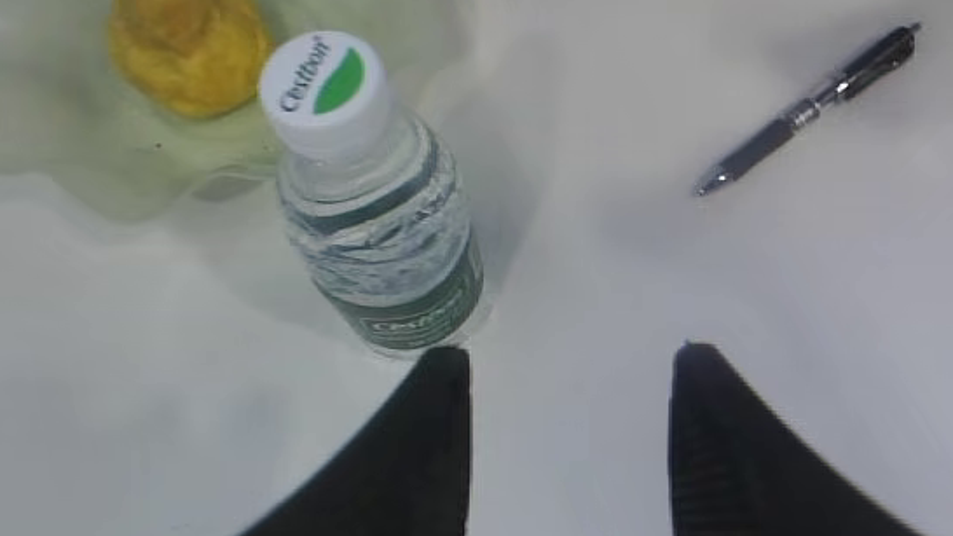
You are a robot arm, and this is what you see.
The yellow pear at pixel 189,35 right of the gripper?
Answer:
no
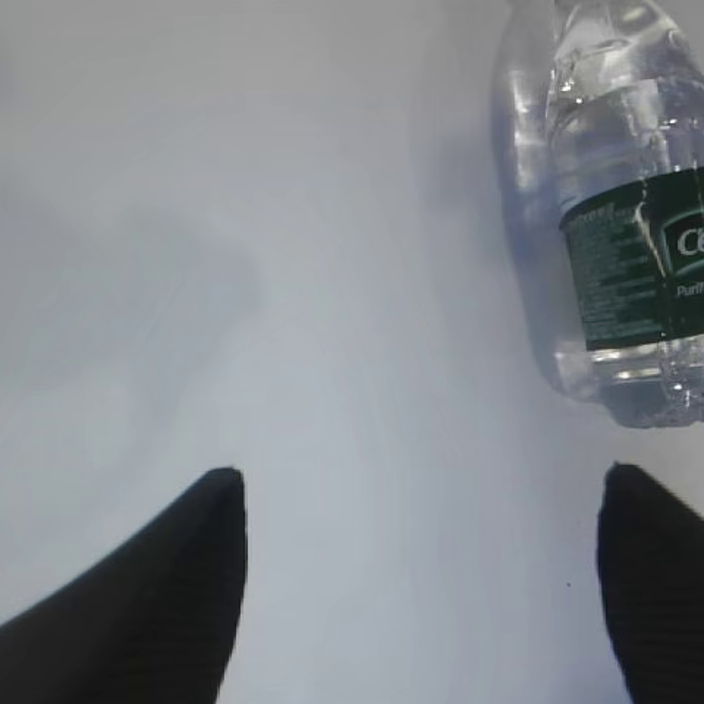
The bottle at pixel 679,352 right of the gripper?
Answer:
yes
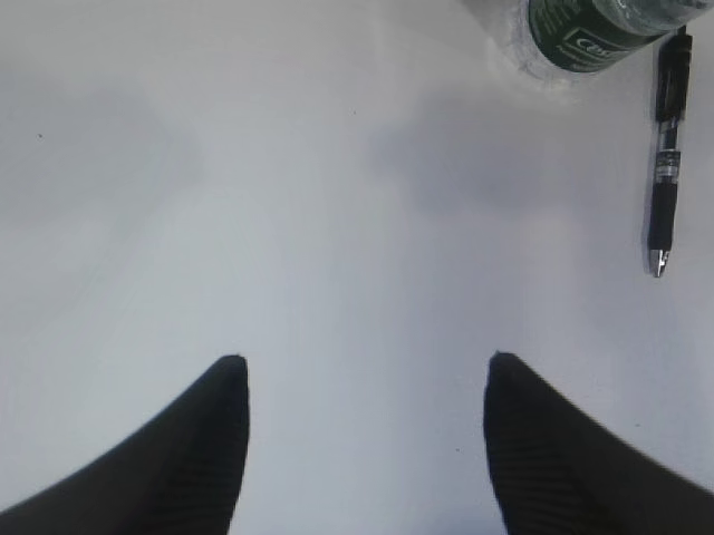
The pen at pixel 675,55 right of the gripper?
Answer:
yes
